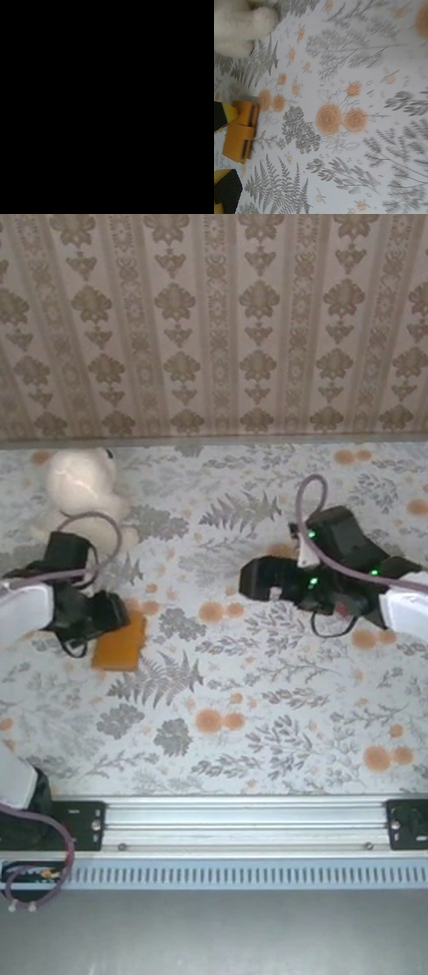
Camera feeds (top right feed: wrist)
The left/right gap between the gripper fingers and the card holder located at x=243, y=130 measures 163 mm to the left.
In the pointing direction, the distance still to close between the jaws and the card holder located at x=243, y=130 is 226 mm.
